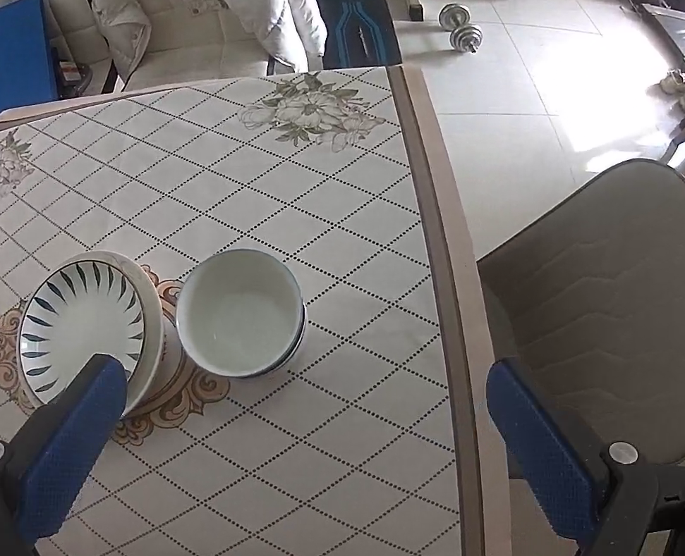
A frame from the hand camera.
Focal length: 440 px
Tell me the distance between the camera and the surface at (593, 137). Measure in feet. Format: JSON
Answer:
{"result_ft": 4.7}
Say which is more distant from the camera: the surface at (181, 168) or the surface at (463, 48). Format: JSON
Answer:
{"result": "surface at (463, 48)"}
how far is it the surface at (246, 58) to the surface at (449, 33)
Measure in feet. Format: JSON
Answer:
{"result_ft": 3.5}
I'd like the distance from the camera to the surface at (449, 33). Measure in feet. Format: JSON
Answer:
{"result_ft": 5.4}
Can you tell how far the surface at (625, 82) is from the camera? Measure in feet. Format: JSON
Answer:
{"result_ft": 5.1}
